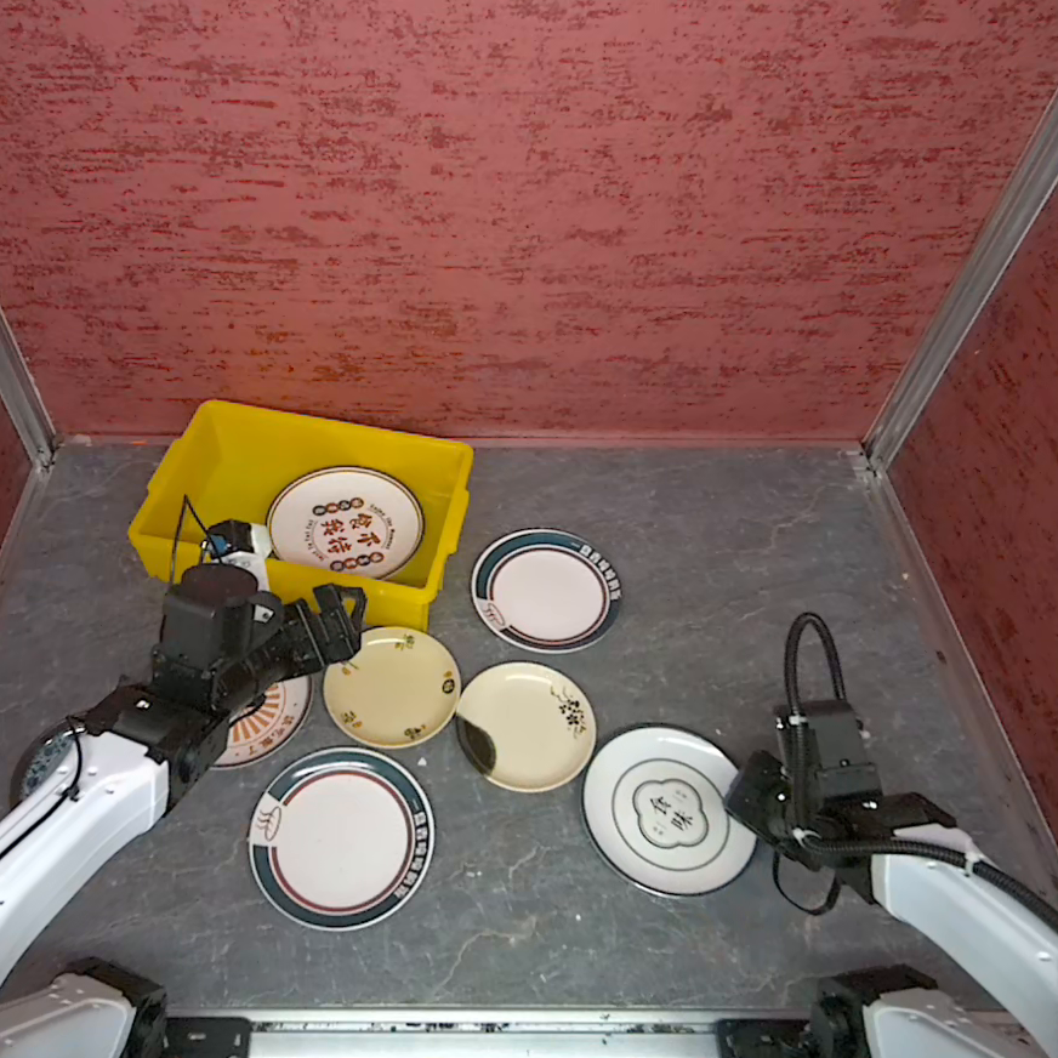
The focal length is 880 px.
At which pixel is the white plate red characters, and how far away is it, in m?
(345, 521), 1.130 m
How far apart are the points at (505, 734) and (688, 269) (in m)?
0.596
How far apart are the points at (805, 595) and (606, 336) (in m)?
0.411
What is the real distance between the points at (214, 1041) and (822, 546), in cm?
90.0
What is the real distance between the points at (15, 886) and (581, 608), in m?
0.732
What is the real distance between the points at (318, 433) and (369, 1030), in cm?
72.0
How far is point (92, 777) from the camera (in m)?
0.549
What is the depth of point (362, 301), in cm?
109.6
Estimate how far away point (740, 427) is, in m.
1.270
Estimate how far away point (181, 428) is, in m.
1.118
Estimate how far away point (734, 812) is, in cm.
81.3
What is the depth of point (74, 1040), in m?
0.587
